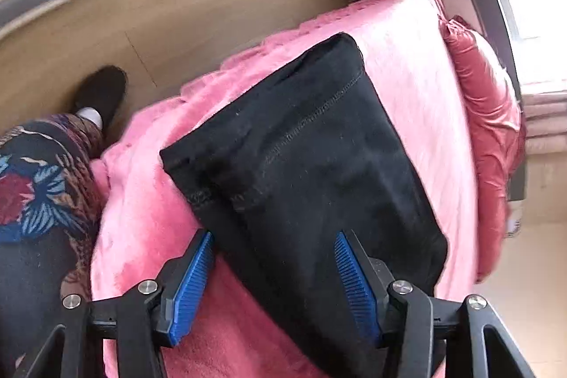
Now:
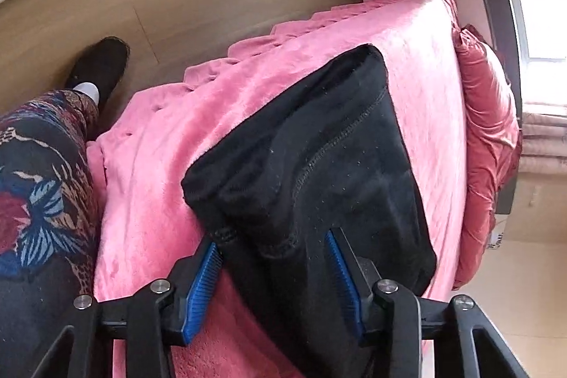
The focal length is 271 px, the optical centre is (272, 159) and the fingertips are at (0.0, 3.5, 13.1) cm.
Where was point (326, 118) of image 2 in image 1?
[299, 95]
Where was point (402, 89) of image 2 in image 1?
[387, 76]
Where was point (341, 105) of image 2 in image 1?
[313, 82]
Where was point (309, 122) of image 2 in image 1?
[283, 99]
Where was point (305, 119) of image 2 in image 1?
[279, 97]
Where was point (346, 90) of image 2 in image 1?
[317, 70]
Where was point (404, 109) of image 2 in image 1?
[393, 95]
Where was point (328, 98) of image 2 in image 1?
[300, 78]
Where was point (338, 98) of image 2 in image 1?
[310, 76]
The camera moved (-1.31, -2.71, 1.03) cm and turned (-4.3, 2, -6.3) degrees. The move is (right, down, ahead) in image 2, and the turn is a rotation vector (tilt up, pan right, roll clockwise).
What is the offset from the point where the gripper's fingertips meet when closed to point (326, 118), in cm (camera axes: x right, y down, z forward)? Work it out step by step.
Match in image 1: (299, 95)
Lens distortion: small
With the camera's turn undone = (299, 95) rotated by (4.3, -2, 6.3) degrees = (298, 76)
Disparity in y = 76 − 118 = -42 px
Pixels from centre = 76 − 159 = -83 px
Depth = (focal length × move down − pixels from centre × move ahead) ÷ disparity = (271 × (-2.71) − (-83) × 1.03) ÷ (-42) = (-734.41 − (-85.49)) ÷ (-42) = -648.92 ÷ (-42) = 15.5 cm
Right of the camera = (x − centre x) × depth ÷ focal length = (326 − 272) × 15.5 ÷ 271 = 3.1 cm
Down from the camera = (y − centre y) × depth ÷ focal length = (118 − 159) × 15.5 ÷ 271 = -2.3 cm
Offset = (right, down, depth) − fingertips = (3.1, -2.3, 15.5) − (0.0, 3.5, 13.1) = (3.1, -5.8, 2.4) cm
If I closed now, would that point be between the fingertips? no
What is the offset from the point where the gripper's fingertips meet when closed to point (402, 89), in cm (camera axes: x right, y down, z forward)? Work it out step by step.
Match in image 1: (387, 76)
Lens distortion: large, but it mostly cancels out here
With the camera's turn undone = (387, 76) rotated by (4.3, -2, 6.3) degrees = (388, 68)
Disparity in y = 68 − 89 = -21 px
Pixels from centre = 68 − 159 = -91 px
Depth = (focal length × move down − pixels from centre × move ahead) ÷ disparity = (271 × (-2.71) − (-91) × 1.03) ÷ (-21) = (-734.41 − (-93.73)) ÷ (-21) = -640.68 ÷ (-21) = 30.5 cm
Right of the camera ≈ 16.4 cm
Down from the camera ≈ -8.8 cm
Offset = (right, down, depth) − fingertips = (16.4, -8.8, 30.5) − (0.0, 3.5, 13.1) = (16.4, -12.3, 17.4) cm
If I closed now, would that point be between the fingertips? no
